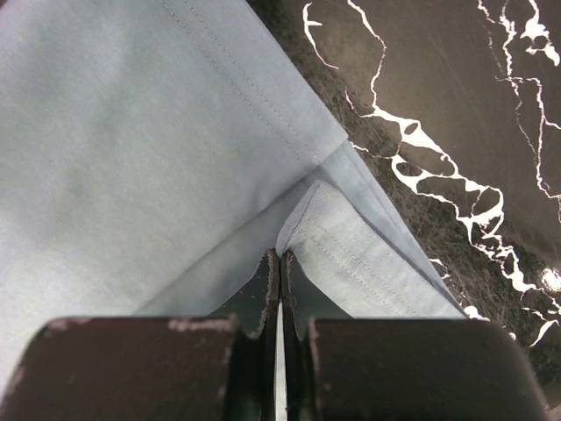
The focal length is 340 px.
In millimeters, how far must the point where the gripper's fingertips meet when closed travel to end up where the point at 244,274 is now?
35

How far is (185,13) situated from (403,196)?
0.126m

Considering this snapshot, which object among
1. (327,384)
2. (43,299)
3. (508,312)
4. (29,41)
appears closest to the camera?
(327,384)

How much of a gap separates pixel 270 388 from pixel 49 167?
13.2 cm

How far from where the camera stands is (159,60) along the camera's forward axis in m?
0.129

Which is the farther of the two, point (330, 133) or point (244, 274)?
point (244, 274)

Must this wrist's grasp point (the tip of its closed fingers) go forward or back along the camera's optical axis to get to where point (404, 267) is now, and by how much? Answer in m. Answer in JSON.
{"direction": "forward", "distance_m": 0.031}

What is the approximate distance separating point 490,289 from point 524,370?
203 millimetres

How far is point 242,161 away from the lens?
0.488 feet

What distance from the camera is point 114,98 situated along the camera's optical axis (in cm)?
13.1

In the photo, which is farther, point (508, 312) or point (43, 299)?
point (508, 312)

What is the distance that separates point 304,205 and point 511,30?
0.392ft

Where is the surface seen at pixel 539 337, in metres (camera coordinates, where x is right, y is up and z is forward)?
(0.170, -0.082, 0.226)

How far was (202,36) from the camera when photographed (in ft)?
0.420

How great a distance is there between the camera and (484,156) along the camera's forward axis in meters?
0.171

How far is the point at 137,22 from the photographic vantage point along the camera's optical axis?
0.127 m

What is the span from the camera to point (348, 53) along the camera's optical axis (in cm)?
14.4

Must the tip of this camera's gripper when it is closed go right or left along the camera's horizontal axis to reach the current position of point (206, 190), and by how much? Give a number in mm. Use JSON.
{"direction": "left", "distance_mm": 33}

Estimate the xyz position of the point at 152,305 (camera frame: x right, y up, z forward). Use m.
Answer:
(-0.066, -0.046, 0.173)

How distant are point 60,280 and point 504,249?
0.233 m

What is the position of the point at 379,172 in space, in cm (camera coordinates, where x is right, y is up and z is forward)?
(4.7, 2.0, 16.6)

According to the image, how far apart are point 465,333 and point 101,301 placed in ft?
0.566

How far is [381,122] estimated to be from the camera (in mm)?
157

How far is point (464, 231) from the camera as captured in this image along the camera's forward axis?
186 mm

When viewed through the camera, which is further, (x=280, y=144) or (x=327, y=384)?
(x=280, y=144)

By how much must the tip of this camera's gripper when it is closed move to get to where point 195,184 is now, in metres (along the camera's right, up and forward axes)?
(-0.037, 0.032, 0.001)

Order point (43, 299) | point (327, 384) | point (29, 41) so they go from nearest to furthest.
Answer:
1. point (327, 384)
2. point (29, 41)
3. point (43, 299)
